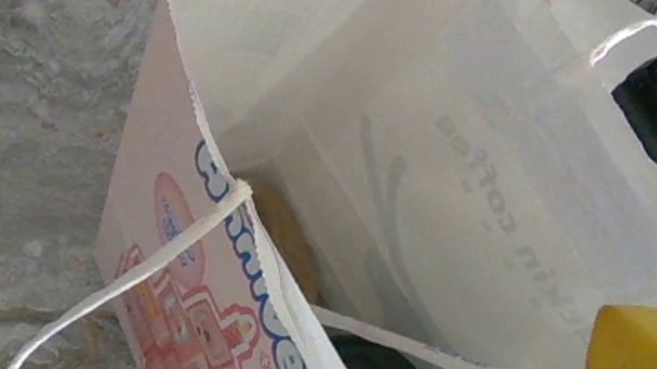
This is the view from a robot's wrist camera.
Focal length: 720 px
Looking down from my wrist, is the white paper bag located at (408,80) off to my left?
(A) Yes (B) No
B
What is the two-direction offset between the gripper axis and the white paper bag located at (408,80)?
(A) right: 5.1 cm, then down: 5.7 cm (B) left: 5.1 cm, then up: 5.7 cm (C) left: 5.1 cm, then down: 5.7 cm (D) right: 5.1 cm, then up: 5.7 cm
A
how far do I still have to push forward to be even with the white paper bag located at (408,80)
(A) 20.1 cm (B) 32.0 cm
A
